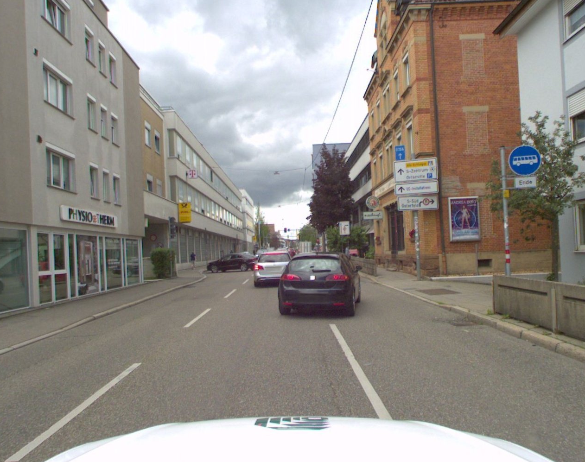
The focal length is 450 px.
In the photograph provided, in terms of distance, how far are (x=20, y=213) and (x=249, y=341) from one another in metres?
9.41

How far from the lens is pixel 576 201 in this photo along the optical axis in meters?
12.4

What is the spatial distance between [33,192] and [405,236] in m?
16.3

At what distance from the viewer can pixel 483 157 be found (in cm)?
1953

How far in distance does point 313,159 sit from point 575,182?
64.4 meters

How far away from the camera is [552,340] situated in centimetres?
662

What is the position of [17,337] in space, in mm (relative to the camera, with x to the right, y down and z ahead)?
(-5747, 2198, 9219)

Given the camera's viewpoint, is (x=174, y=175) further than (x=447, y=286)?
Yes

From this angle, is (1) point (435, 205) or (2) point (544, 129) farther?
(1) point (435, 205)

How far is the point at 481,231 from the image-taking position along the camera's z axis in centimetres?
1934

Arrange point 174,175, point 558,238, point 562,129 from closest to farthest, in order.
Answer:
point 558,238
point 562,129
point 174,175

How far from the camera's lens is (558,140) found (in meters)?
13.1

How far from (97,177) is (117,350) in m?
13.0

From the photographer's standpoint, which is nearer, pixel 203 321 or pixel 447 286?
pixel 203 321

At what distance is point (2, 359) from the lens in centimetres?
750

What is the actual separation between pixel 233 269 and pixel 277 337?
2771 cm

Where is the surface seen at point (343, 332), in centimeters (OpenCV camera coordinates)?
(92, 182, 810)

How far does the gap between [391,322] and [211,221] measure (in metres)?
46.3

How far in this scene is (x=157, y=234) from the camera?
37.6 m

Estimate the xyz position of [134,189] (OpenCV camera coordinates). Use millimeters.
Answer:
(-8151, -2072, 23117)

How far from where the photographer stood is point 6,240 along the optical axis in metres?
13.6

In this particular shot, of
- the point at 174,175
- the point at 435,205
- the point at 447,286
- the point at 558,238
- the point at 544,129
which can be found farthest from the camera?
the point at 174,175

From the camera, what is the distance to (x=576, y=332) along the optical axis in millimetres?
6538
